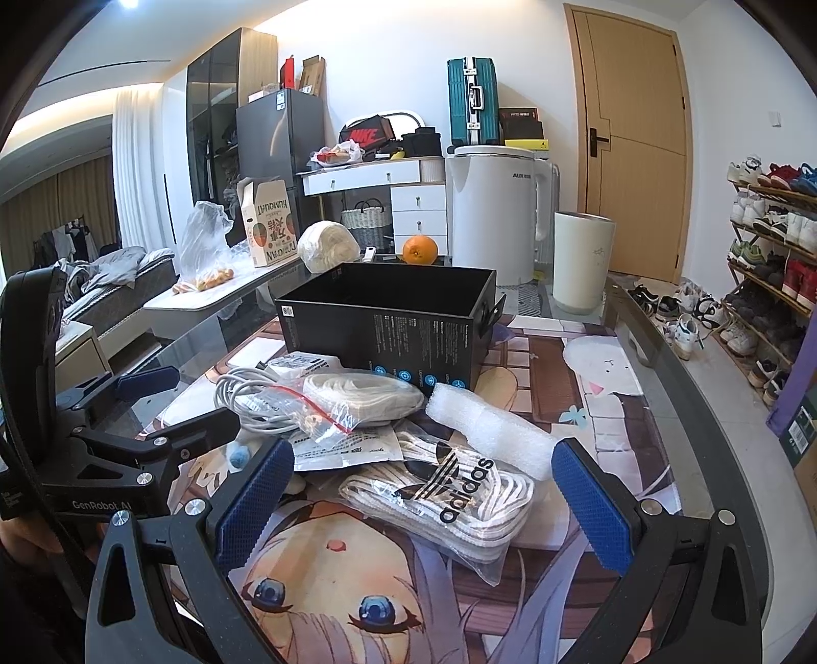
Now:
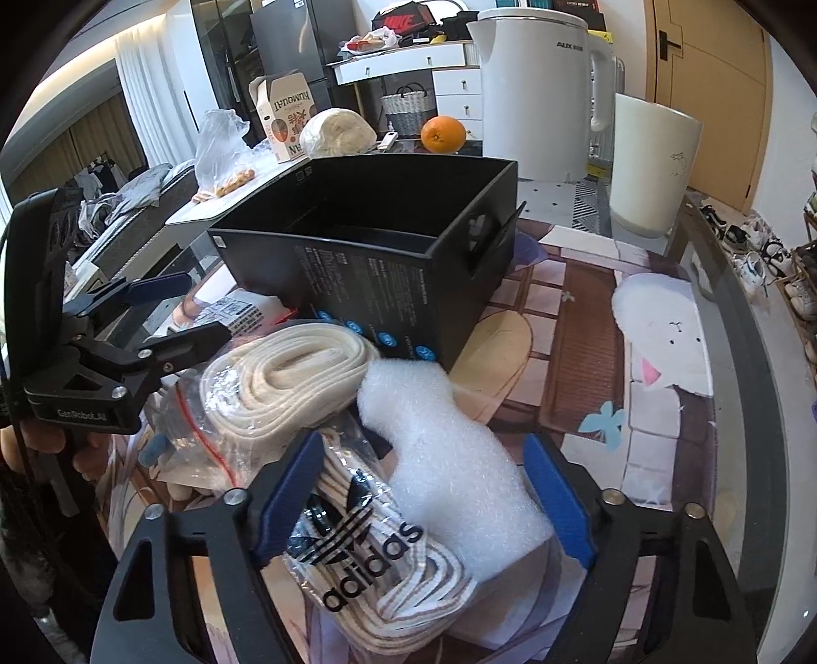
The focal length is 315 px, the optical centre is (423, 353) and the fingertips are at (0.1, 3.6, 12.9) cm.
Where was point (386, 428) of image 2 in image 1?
[453, 417]
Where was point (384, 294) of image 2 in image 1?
[438, 345]
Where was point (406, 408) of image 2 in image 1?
[466, 403]
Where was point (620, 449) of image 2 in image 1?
[588, 427]
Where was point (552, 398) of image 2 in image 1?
[537, 408]
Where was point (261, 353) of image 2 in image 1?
[343, 379]
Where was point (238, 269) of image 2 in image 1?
[297, 336]
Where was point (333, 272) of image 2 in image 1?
[401, 333]
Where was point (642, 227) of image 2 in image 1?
[577, 308]
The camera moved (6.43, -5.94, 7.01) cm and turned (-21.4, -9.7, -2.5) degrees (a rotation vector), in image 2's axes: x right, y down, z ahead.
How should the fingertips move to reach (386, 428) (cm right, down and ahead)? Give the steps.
In image 1: (453, 417)
Lens distortion: small
Without the rotation = (453, 417) rotated by (21.4, 9.7, 2.5) degrees = (508, 300)
Shift in y = 300 - 428 = -128 px
Pixels from centre = 300 - 353 = -53 px
Depth = (focal length × move down - pixels from centre × move ahead) / shift = (315 × (-5.94) - (-53) × 7.01) / (-128) = (-1871.1 - (-371.53)) / (-128) = -1499.57 / (-128) = 11.7 cm
Right of the camera = (x - centre x) × depth / focal length = (386 - 423) × 11.7 / 315 = -1.4 cm
Down from the camera = (y - centre y) × depth / focal length = (428 - 353) × 11.7 / 315 = 2.8 cm
Offset = (right, down, depth) - fingertips = (-1.4, 2.8, 11.7) - (0.1, 3.6, 12.9) = (-1.5, -0.8, -1.2) cm
Is that point where the fingertips would close? maybe
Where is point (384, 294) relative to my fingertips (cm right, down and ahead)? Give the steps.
In image 1: (438, 345)
Lens distortion: small
Without the rotation = (438, 345) rotated by (21.4, 9.7, 2.5) degrees = (500, 220)
Shift in x = 500 - 384 = 116 px
Pixels from centre = 500 - 423 = 77 px
Depth = (focal length × move right - pixels from centre × move ahead) / shift = (315 × 6.43 - 77 × 7.01) / 116 = (2025.45 - 539.77) / 116 = 1485.68 / 116 = 12.8 cm
Right of the camera = (x - centre x) × depth / focal length = (384 - 423) × 12.8 / 315 = -1.6 cm
Down from the camera = (y - centre y) × depth / focal length = (294 - 353) × 12.8 / 315 = -2.4 cm
Offset = (right, down, depth) - fingertips = (-1.6, -2.4, 12.8) - (0.1, 3.6, 12.9) = (-1.7, -6.0, -0.1) cm
Is that point where the fingertips would close? no
